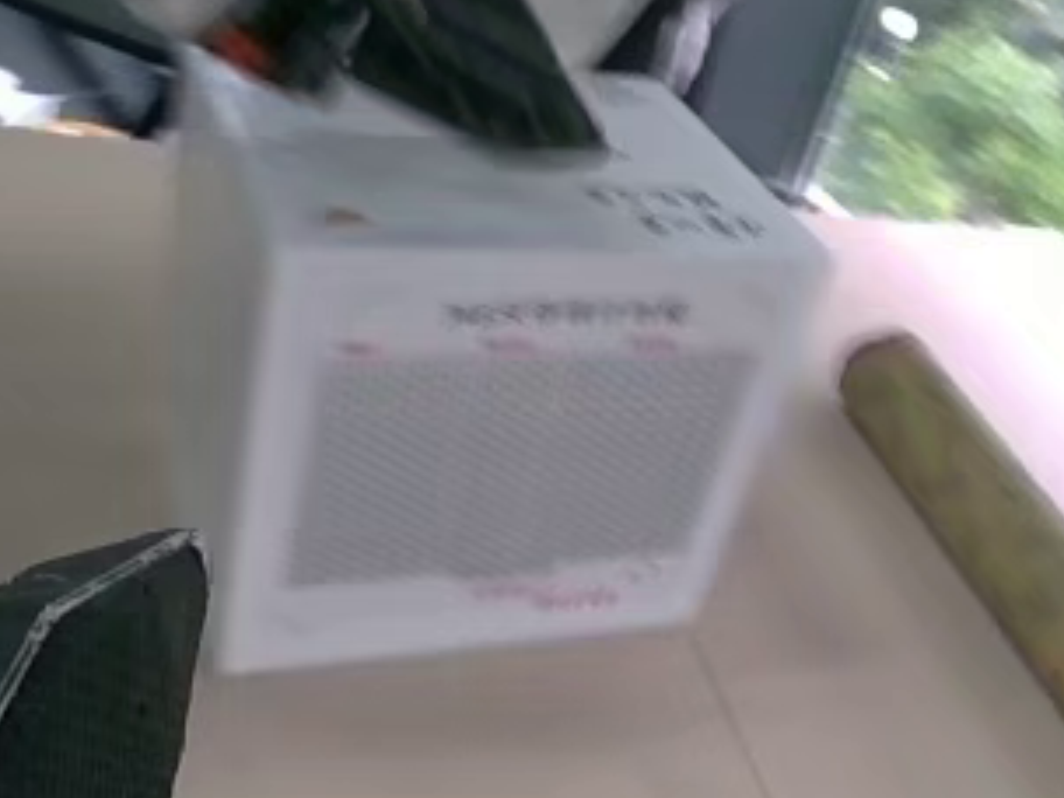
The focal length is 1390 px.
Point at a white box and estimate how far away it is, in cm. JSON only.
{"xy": [484, 376], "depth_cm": 36.3}
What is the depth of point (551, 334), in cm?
36.2
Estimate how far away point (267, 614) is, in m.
0.380
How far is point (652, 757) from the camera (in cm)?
42.0
